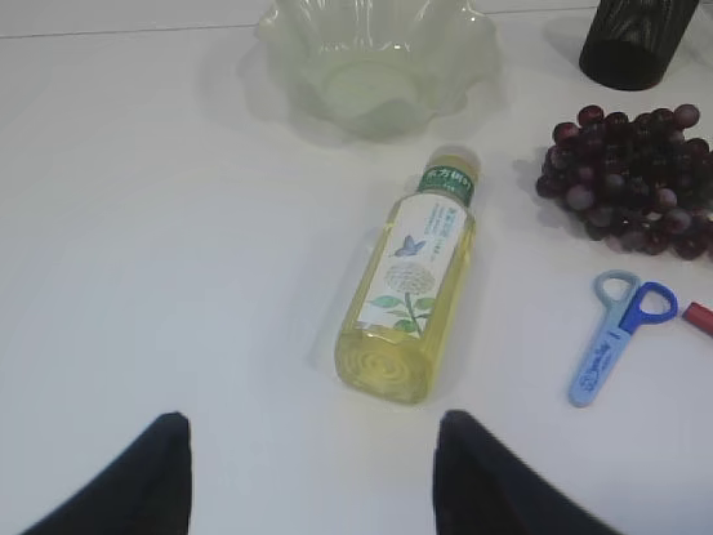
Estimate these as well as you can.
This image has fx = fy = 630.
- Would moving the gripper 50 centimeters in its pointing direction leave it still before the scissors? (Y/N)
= N
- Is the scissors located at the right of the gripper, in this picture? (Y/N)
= Y
